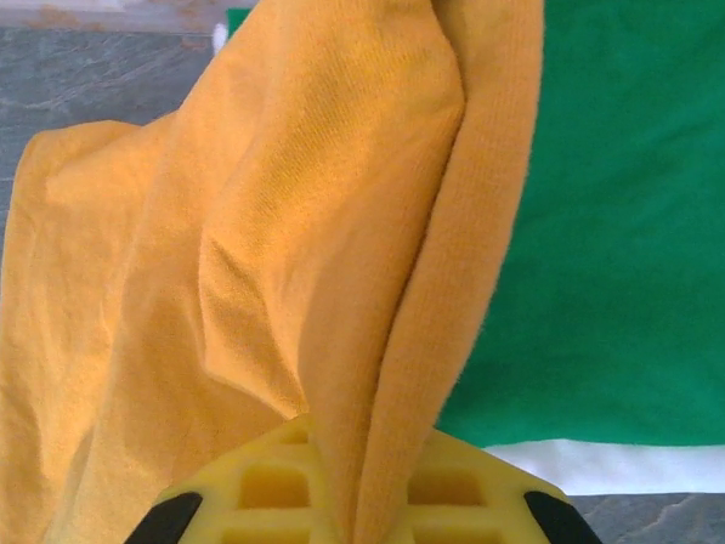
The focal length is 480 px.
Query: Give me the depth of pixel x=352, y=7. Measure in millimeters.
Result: 83 millimetres
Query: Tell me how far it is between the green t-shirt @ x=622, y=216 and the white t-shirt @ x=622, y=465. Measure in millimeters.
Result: 113 millimetres
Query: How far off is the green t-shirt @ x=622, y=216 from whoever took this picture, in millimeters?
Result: 203 millimetres
